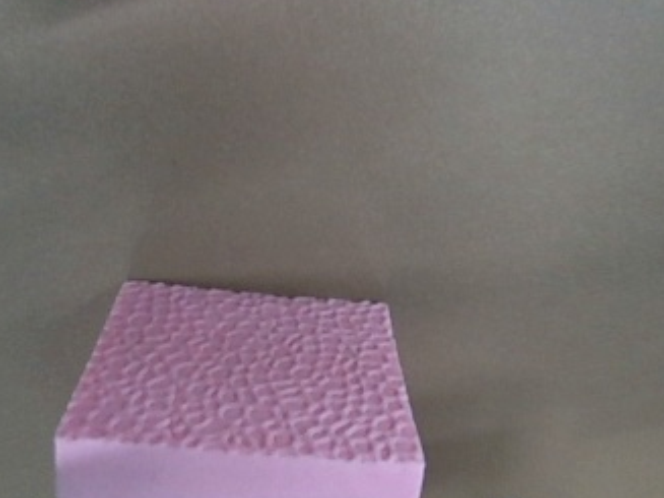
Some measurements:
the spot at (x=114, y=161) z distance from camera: 167 millimeters
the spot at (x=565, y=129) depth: 170 millimeters
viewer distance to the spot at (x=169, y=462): 126 millimeters
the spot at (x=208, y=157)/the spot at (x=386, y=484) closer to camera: the spot at (x=386, y=484)
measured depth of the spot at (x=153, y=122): 164 millimeters
